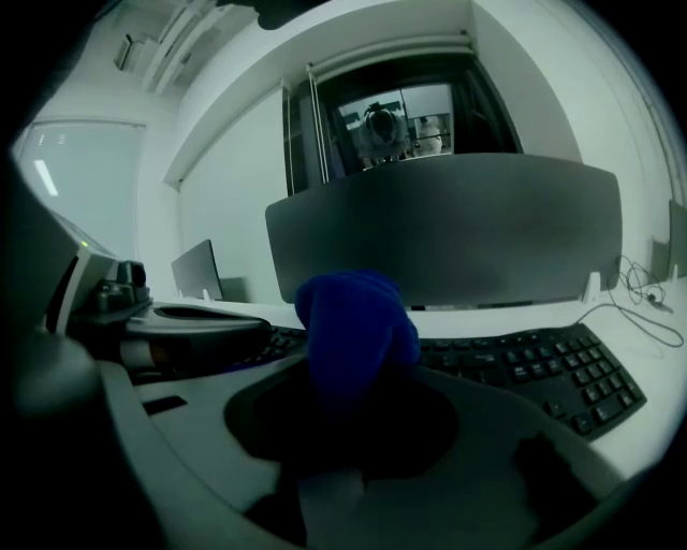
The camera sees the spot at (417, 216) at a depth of 230 millimeters.
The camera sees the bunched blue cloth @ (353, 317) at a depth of 74 millimeters.
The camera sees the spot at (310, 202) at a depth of 294 millimeters.
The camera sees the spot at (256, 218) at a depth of 629 millimeters.
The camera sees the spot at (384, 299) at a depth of 79 millimeters.
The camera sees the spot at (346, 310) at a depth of 74 millimeters.
